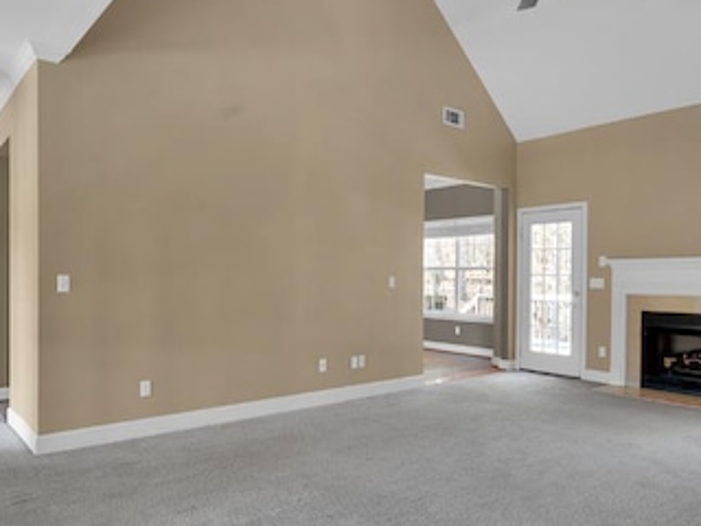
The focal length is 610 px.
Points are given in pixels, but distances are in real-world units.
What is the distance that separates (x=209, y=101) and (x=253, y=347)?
2.03 m

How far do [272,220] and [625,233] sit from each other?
3.95m

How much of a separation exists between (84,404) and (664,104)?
240 inches

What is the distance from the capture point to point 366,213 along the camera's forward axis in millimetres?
6017

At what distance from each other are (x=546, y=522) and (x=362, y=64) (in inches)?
178

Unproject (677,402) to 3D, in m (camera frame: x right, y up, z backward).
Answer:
(3.10, -1.32, -5.77)

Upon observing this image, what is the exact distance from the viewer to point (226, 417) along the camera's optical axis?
4942mm

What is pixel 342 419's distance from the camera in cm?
506

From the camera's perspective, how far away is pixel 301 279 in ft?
17.9

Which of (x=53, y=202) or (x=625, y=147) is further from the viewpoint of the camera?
(x=625, y=147)

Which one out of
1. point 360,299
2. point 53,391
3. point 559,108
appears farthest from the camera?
point 559,108

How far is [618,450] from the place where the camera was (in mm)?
4210

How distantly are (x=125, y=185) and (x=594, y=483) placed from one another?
12.1 feet

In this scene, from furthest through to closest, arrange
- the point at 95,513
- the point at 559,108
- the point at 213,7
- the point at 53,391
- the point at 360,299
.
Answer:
the point at 559,108
the point at 360,299
the point at 213,7
the point at 53,391
the point at 95,513

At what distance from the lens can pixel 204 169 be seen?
4.87 m

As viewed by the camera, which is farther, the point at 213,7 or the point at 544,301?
the point at 544,301

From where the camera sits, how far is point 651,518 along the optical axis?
9.98ft

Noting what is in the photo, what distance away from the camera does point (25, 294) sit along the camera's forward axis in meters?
4.36

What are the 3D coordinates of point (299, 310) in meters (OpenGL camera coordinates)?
(-0.46, -0.42, -5.44)

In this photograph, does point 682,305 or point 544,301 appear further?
point 544,301

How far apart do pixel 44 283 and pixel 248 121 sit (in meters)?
2.07

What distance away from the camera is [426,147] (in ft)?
21.9

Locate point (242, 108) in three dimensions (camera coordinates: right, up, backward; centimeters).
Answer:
(-90, 128, -510)
